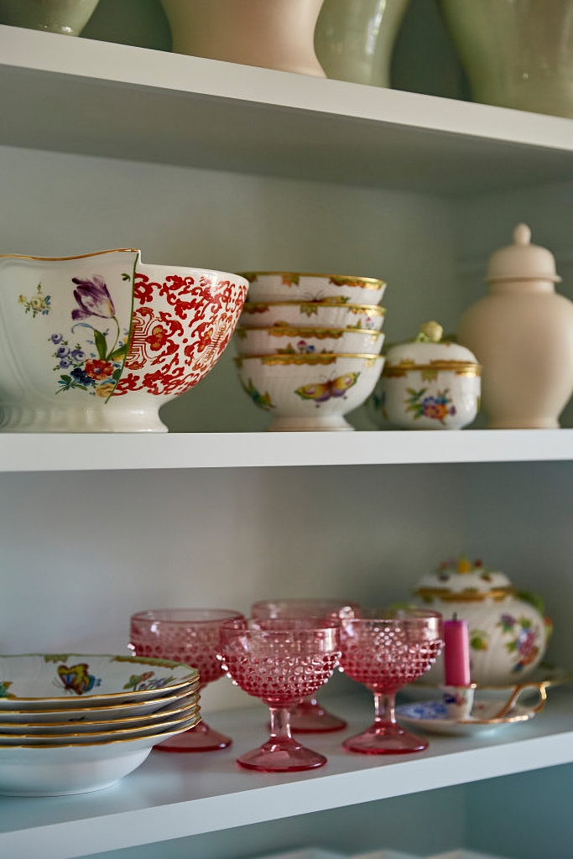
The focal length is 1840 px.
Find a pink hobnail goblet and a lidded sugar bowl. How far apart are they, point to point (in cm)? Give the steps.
Pink hobnail goblet: at (279, 679), depth ≈ 158.6 cm
Lidded sugar bowl: at (488, 620), depth ≈ 183.8 cm
Offset in the image plane ≈ 20.9 cm
Depth offset = 183.8 - 158.6 = 25.2 cm
Total distance = √(offset in the image plane² + depth offset²) = √(20.9² + 25.2²) = 32.7 cm
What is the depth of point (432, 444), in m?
1.675
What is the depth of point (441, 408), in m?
1.724
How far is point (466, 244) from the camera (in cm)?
204.0
